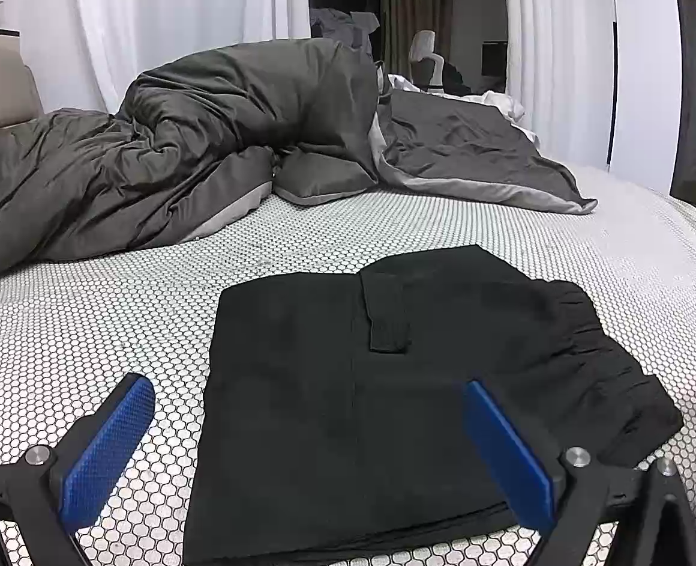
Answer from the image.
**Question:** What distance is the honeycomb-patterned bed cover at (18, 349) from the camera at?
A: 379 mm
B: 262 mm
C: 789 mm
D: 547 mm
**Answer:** B

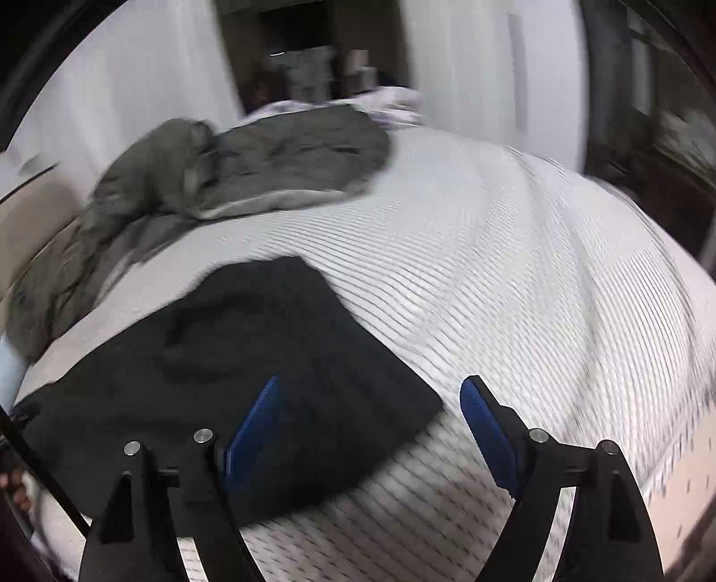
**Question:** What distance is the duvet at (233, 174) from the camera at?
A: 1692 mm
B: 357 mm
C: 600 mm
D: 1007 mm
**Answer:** C

